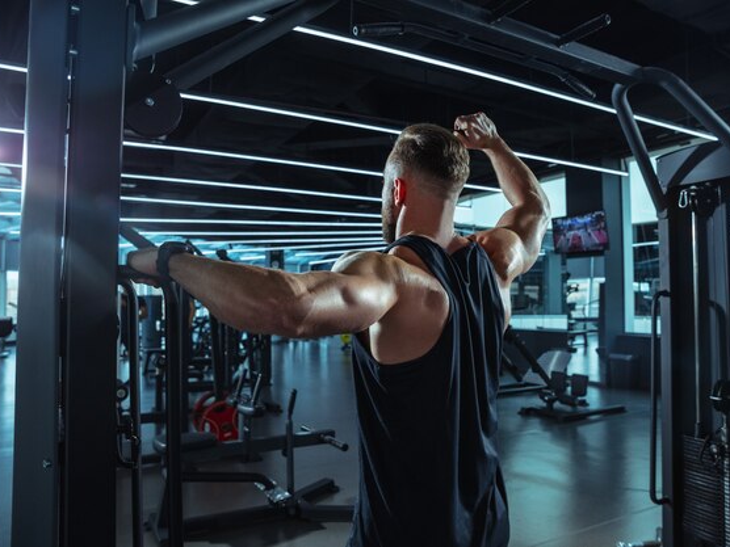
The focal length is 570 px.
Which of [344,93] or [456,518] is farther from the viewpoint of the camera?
[344,93]

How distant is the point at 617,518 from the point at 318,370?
6461mm

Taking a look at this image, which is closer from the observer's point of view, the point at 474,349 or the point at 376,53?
the point at 474,349

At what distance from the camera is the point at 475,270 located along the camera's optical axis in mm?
1030

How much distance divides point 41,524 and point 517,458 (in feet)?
12.1

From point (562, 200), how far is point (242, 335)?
5.94 meters

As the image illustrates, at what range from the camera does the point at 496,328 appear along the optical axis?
1.08m

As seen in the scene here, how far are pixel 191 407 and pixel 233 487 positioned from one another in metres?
2.50

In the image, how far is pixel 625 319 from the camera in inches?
280

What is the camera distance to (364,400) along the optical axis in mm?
979

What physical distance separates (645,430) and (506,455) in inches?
59.7

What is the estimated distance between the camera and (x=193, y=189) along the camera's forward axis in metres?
8.54

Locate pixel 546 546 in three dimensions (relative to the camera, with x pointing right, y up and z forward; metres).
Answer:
(0.83, -1.25, 2.59)

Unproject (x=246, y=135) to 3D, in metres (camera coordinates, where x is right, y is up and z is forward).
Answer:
(-1.23, 1.43, 5.89)

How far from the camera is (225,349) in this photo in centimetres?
465

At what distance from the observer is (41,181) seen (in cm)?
83

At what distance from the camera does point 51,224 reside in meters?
0.82

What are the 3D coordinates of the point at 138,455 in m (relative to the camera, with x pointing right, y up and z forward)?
(-0.35, -0.28, 0.88)

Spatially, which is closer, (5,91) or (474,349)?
(474,349)

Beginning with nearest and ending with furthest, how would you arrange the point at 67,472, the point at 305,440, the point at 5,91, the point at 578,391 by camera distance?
the point at 67,472 → the point at 305,440 → the point at 5,91 → the point at 578,391

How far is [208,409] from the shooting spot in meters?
4.34

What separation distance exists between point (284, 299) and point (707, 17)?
15.9ft

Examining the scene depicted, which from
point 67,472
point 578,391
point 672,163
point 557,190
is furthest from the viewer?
point 557,190
